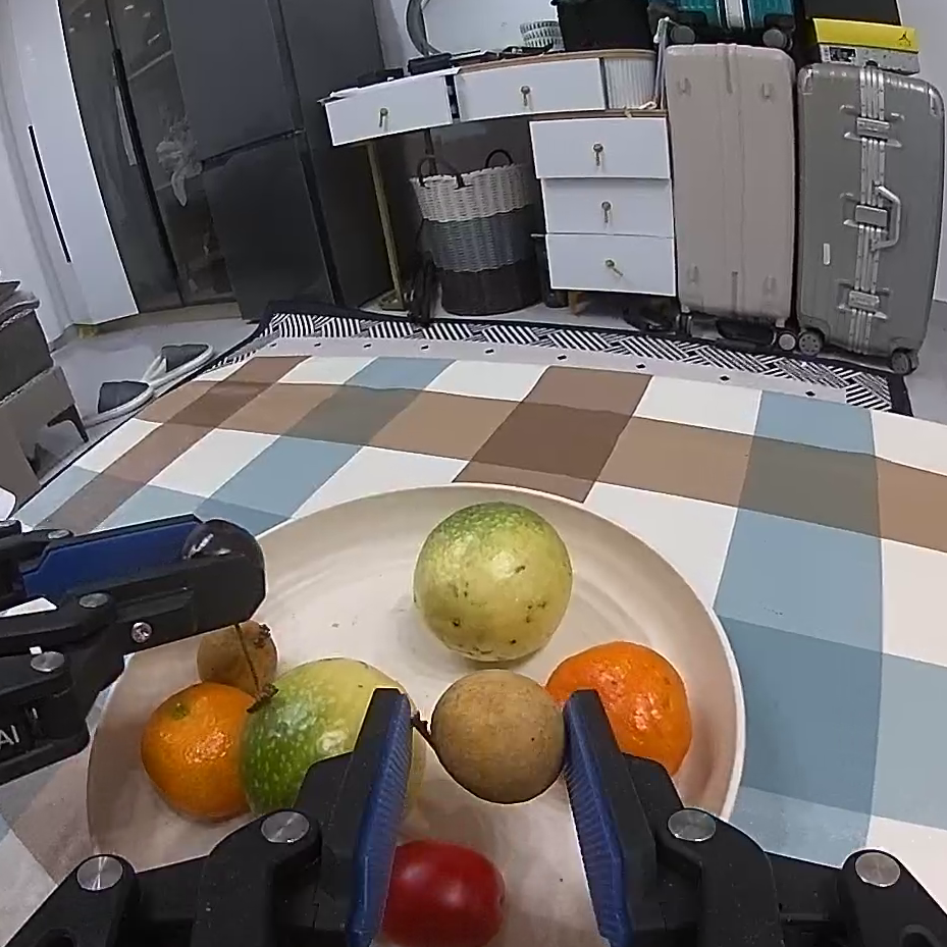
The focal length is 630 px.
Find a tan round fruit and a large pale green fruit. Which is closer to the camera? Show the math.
Tan round fruit: at (498, 736), depth ≈ 11.0 cm
Large pale green fruit: at (493, 581), depth ≈ 19.2 cm
Compare the depths: 11.0 < 19.2
Closer to the camera: tan round fruit
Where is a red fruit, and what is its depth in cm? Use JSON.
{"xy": [445, 897], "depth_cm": 13.4}
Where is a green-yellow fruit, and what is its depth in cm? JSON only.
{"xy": [303, 739], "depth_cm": 14.7}
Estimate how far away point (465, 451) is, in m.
0.347
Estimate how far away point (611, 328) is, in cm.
169.9
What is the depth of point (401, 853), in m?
0.145
